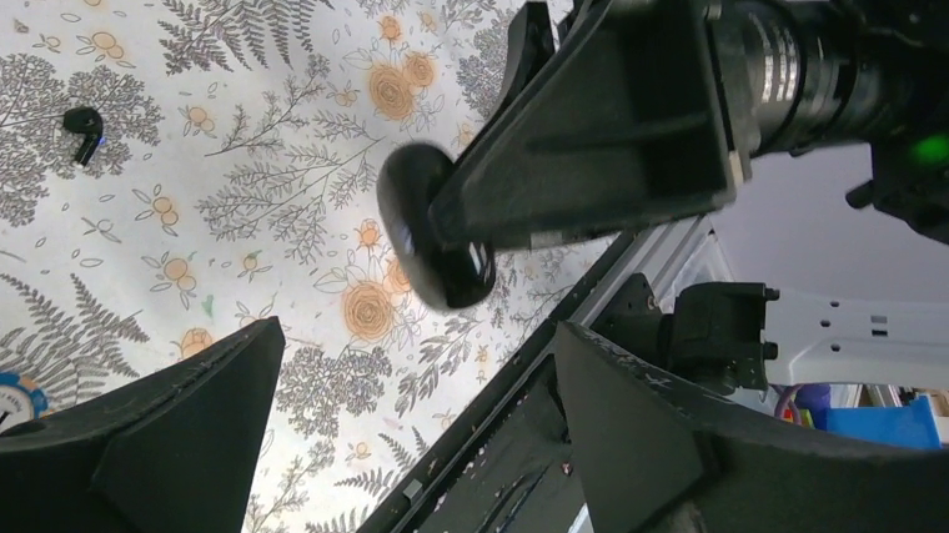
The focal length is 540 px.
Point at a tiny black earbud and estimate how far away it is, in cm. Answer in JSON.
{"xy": [83, 121], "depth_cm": 27.6}
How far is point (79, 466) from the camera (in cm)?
6.1
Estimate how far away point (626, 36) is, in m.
0.15
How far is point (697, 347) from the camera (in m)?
0.42
